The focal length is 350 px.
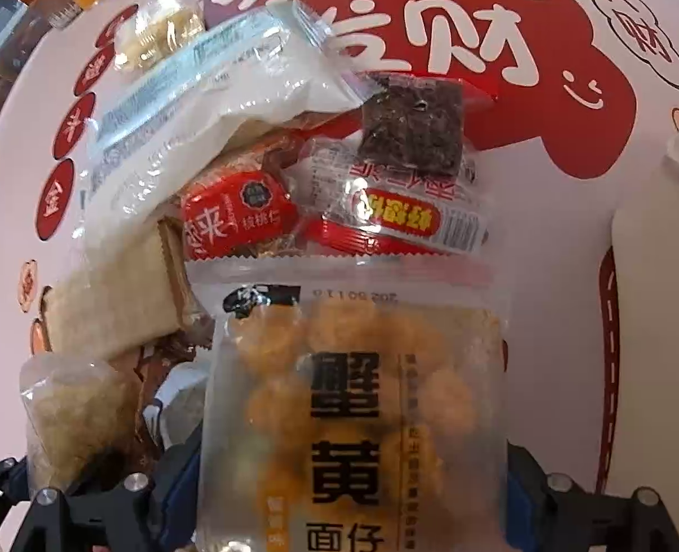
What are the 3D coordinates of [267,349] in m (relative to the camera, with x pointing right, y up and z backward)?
(-0.019, -0.019, -0.086)

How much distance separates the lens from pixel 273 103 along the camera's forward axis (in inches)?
4.40

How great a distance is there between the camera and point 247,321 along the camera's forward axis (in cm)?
9.2

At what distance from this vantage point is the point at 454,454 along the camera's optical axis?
0.071 m

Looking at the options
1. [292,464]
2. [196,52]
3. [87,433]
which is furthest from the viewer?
[196,52]

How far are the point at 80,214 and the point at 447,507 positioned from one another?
244 millimetres

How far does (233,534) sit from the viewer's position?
2.44 inches

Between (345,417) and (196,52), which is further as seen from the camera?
(196,52)

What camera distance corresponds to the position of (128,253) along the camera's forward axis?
0.450 feet

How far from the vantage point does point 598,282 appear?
11.5 cm

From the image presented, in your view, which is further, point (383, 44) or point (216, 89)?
point (383, 44)

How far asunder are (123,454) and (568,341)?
0.665 ft

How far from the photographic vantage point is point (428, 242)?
0.125 m

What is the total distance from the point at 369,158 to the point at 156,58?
6.08 inches

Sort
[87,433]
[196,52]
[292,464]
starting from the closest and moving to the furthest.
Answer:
[292,464] < [87,433] < [196,52]

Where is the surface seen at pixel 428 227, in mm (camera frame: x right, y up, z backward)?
(33, 18, -124)

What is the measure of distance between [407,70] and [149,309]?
16.5 cm

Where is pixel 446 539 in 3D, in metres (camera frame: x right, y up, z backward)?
(0.025, -0.061, -0.060)

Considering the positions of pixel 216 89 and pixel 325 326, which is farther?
pixel 216 89

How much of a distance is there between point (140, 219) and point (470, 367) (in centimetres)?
13.1

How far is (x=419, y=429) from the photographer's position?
7.3cm

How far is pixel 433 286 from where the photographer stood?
0.101m

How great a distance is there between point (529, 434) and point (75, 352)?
0.226 metres
